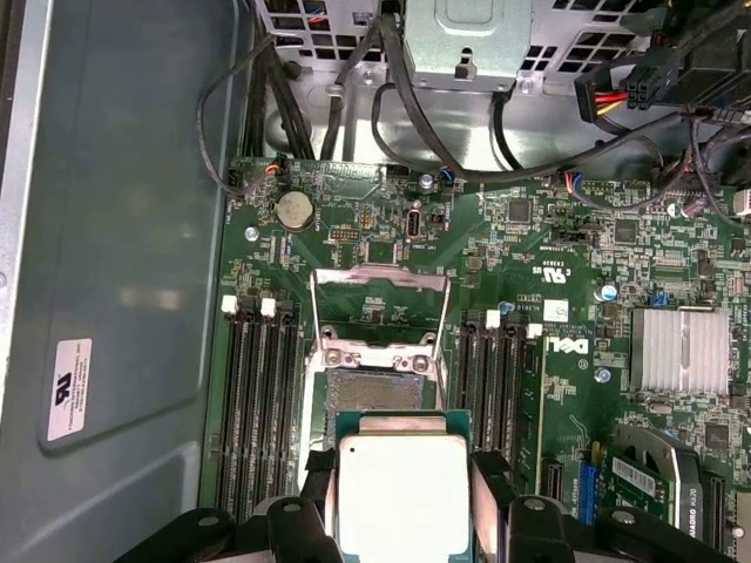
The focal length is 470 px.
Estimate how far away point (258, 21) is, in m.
0.246
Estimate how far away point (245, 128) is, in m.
0.276
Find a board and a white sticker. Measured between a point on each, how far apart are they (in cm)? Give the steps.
Board: pixel (516, 251), depth ≈ 25.3 cm
White sticker: pixel (69, 388), depth ≈ 14.5 cm
Gap in the image plane ≈ 18.1 cm
Depth gap = 25.3 - 14.5 = 10.8 cm
Total distance = √(gap in the image plane² + depth gap²) = √(18.1² + 10.8²) = 21.1 cm
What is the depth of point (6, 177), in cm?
10.9
